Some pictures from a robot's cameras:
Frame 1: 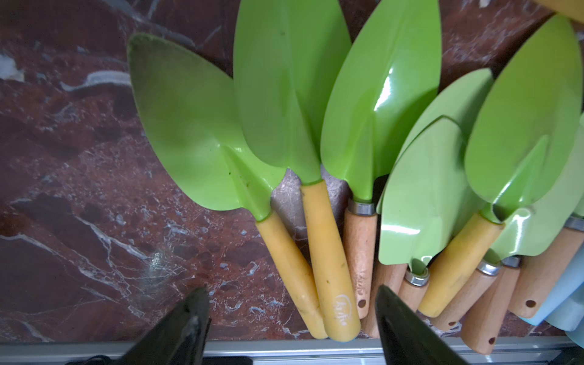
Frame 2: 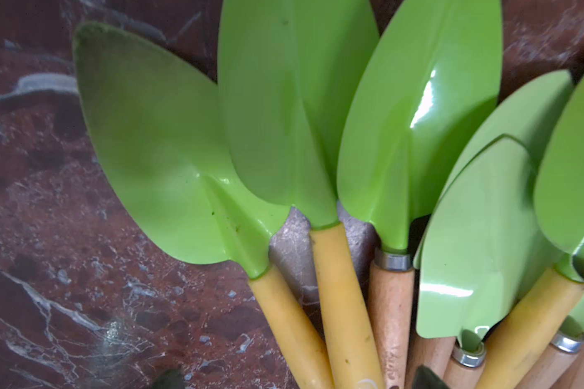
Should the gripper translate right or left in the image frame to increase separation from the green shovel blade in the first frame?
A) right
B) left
A) right
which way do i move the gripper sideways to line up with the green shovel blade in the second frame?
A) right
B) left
B) left
